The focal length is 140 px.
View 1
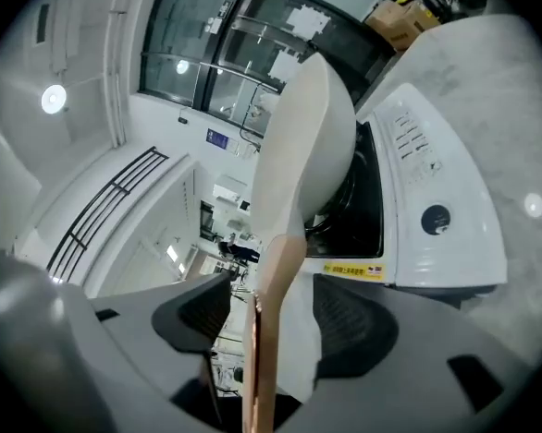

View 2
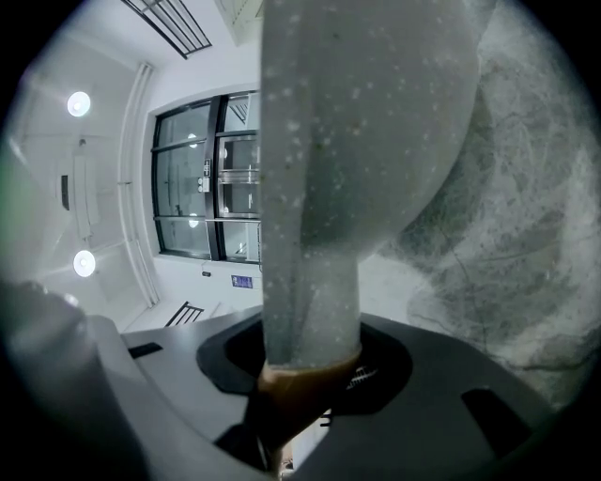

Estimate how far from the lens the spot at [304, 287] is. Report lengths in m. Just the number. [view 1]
0.30

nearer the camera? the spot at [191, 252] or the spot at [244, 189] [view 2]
spot at [244, 189]

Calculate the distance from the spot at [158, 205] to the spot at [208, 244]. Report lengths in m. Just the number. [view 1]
3.93

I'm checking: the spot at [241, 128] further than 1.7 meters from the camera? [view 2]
Yep.

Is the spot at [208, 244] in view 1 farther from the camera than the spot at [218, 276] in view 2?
Yep.

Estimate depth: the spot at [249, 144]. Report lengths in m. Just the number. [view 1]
2.41

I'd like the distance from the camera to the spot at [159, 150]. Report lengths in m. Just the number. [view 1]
2.73

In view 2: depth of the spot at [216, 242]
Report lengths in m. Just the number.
2.71

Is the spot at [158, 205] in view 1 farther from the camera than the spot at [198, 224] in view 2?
Nope.

